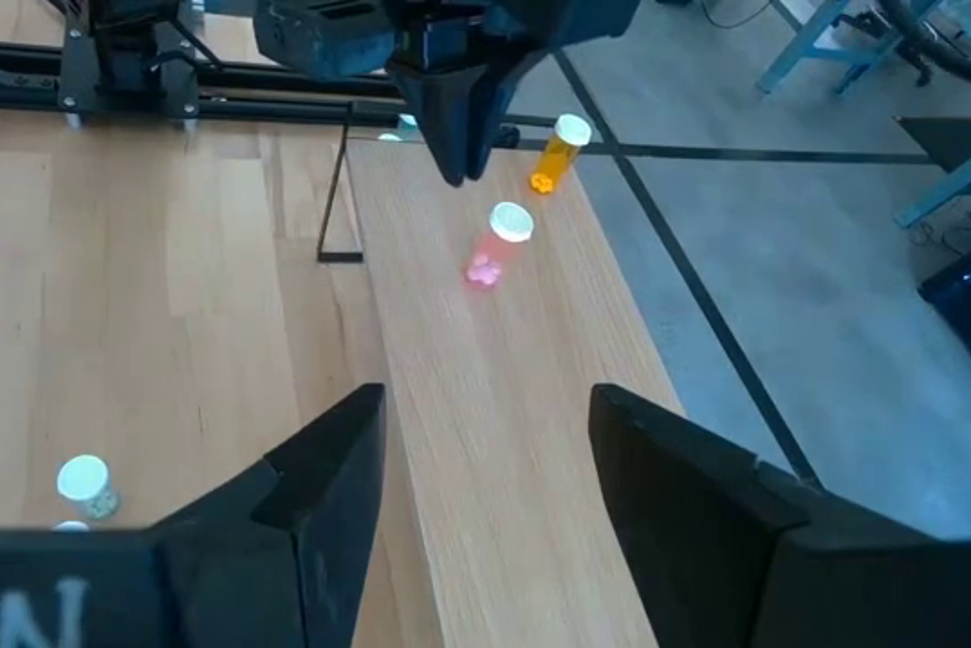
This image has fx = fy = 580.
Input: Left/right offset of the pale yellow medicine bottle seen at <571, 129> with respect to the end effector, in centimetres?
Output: right: 9.6 centimetres
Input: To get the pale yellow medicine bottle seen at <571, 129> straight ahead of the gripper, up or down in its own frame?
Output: up
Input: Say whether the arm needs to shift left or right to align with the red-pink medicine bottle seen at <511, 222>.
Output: right
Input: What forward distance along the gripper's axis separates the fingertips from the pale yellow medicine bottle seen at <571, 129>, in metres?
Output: 0.361 metres
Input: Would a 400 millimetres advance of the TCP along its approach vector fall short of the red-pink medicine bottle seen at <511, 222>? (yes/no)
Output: no
